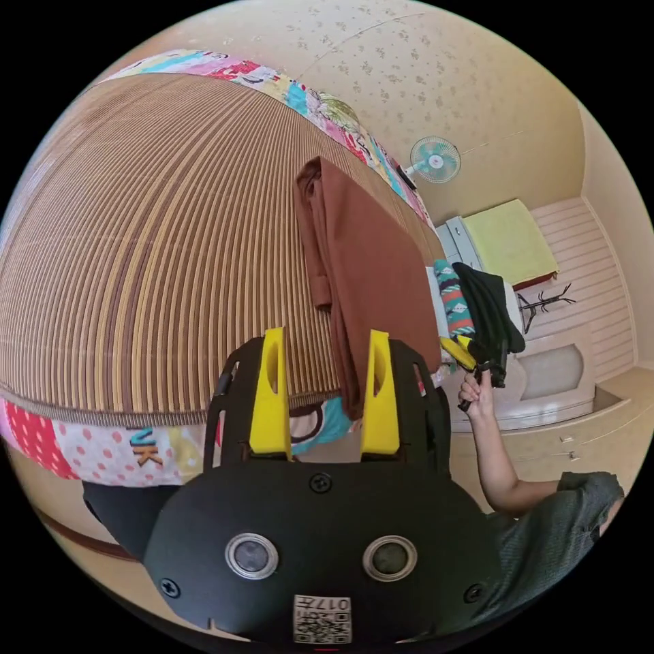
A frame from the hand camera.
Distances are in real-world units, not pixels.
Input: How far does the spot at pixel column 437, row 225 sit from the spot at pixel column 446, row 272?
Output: 2388 millimeters
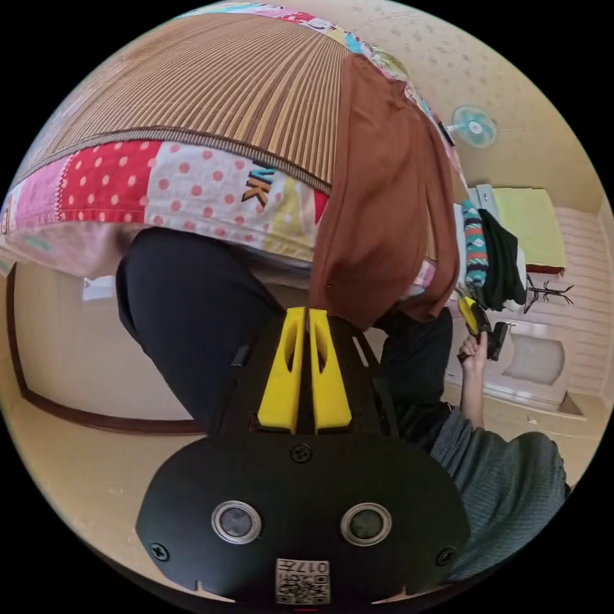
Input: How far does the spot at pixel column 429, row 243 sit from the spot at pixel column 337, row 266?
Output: 359 millimeters
